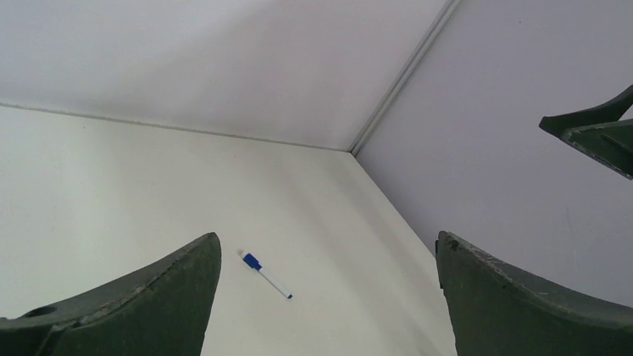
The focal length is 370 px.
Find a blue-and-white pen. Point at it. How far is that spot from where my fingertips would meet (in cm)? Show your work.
Where the fingertips would meet: at (328, 239), depth ≈ 14.9 cm
Blue-and-white pen: at (247, 257), depth ≈ 61.9 cm
Forward = object depth - fingertip depth = 61.9 - 14.9 = 47.0 cm
Right of the fingertips ≈ -14.3 cm
Down from the fingertips ≈ 8.6 cm
Total distance = √(forward² + right² + down²) = √(47.0² + (-14.3)² + 8.6²) = 49.9 cm
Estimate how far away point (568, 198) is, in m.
0.80
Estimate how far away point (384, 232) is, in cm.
92.3
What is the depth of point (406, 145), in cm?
108.7
